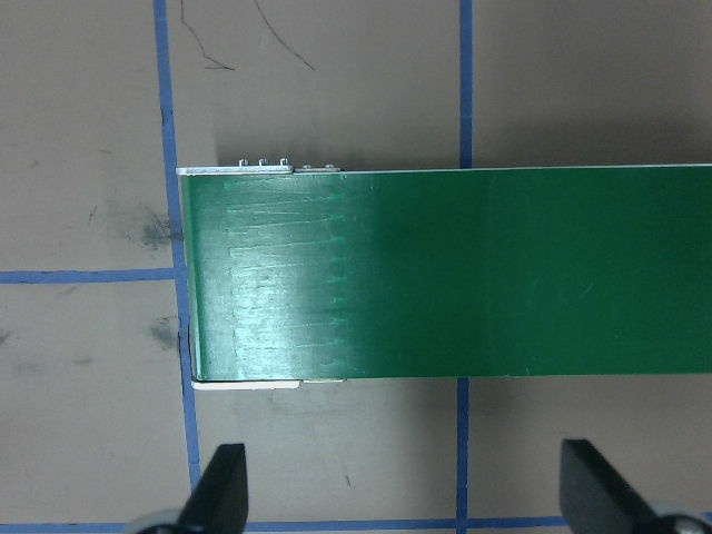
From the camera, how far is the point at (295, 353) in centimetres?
Close to 37.8 centimeters.
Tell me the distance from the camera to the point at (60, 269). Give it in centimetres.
Roughly 44.0 centimeters from the viewpoint.
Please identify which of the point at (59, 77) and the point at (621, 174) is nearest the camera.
The point at (621, 174), I think.
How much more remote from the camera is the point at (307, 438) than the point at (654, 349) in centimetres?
Around 8.1 centimeters deeper.
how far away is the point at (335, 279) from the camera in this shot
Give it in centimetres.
The depth is 37.2 centimeters.
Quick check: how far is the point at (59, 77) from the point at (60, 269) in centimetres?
Around 15.9 centimeters.
